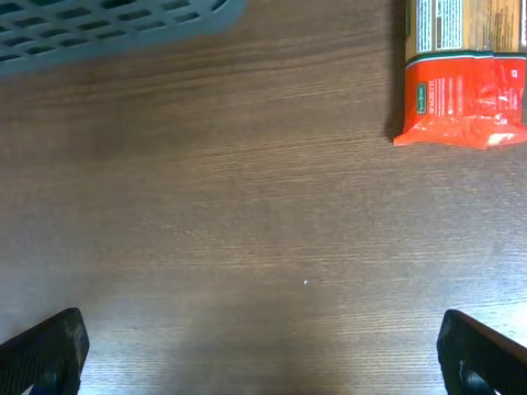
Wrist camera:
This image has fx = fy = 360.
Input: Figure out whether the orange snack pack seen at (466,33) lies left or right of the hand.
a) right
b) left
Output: a)
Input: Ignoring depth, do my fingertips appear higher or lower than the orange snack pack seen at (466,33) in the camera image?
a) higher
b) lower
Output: b)
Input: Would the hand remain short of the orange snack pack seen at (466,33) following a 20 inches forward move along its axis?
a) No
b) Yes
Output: a)
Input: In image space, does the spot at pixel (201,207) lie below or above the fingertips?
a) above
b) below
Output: a)
